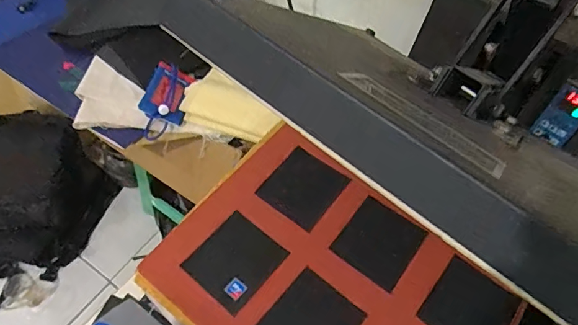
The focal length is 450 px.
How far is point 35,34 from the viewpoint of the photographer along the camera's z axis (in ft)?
3.17

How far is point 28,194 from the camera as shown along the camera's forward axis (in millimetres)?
1300

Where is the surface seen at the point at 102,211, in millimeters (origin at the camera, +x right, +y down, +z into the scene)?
(-569, 148, 1376)

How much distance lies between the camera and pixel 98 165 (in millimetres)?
1387

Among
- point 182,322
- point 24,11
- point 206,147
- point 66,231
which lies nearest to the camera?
point 182,322

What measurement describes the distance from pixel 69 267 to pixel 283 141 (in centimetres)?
95.5

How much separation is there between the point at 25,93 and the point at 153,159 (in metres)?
1.04

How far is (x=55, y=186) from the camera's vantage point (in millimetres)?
1310

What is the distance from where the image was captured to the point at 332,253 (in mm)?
554

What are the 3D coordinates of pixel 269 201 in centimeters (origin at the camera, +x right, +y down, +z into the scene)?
(-2.5, 5.0, 58.5)

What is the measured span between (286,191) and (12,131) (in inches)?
44.81

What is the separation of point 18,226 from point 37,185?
0.13m

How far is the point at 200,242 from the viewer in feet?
1.79

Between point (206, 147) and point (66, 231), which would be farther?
point (66, 231)

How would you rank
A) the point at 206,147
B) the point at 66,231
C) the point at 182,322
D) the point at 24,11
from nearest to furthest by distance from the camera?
the point at 182,322 → the point at 206,147 → the point at 24,11 → the point at 66,231

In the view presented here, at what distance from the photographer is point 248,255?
1.789 feet

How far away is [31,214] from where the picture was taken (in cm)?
129.6

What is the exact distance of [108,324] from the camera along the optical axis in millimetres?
623

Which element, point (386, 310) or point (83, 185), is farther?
point (83, 185)

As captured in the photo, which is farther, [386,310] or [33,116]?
[33,116]

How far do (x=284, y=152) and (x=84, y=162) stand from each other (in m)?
0.92

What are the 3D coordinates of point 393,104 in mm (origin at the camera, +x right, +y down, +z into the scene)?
(71, -39, 307)

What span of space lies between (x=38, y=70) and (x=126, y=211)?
514 millimetres
